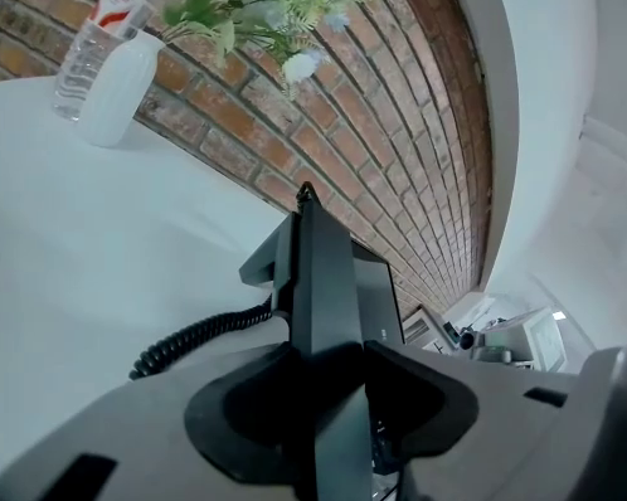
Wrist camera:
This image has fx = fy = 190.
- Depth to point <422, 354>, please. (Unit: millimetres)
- roughly 80 mm
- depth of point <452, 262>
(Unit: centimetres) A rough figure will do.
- roughly 108 cm
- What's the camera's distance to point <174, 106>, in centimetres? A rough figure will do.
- roughly 23 cm
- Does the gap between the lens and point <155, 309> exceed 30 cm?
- no
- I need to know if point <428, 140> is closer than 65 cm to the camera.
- yes
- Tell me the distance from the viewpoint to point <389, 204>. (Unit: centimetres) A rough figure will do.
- roughly 55 cm
